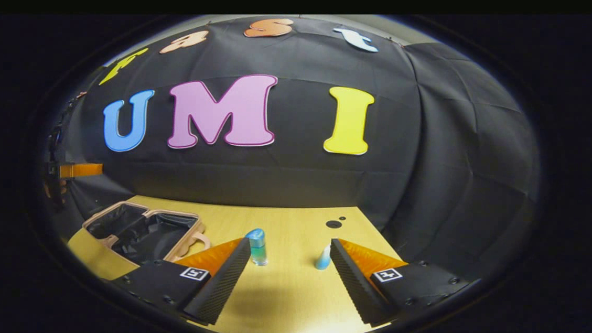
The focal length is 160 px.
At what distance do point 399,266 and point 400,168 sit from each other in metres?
0.603

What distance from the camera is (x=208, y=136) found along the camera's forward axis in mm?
426

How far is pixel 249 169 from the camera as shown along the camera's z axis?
0.491m

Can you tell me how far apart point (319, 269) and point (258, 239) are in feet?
0.558

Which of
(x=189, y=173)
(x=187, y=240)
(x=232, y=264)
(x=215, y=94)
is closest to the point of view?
(x=232, y=264)

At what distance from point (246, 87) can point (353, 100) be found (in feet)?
1.056

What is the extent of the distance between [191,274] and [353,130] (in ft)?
1.722

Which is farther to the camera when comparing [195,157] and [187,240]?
[195,157]

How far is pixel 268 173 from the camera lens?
505mm

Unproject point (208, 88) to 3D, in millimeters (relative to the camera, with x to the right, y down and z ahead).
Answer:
(-257, -285, 363)

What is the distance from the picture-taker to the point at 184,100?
360 mm

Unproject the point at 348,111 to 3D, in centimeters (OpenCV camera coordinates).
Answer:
(16.3, -19.8, 44.6)

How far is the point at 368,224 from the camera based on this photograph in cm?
48.0

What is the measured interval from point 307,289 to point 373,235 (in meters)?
0.302

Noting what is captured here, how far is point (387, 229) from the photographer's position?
2.114ft

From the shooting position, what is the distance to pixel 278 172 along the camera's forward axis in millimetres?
507

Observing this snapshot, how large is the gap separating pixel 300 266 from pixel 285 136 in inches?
15.59

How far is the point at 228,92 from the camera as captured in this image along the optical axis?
0.381 m

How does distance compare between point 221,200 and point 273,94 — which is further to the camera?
point 221,200

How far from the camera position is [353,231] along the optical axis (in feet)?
1.449

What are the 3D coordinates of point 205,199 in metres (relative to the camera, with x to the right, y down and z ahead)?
(-0.350, 0.133, 0.526)

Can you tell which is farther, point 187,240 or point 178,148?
point 178,148

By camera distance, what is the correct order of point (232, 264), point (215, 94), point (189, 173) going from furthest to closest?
point (189, 173), point (215, 94), point (232, 264)
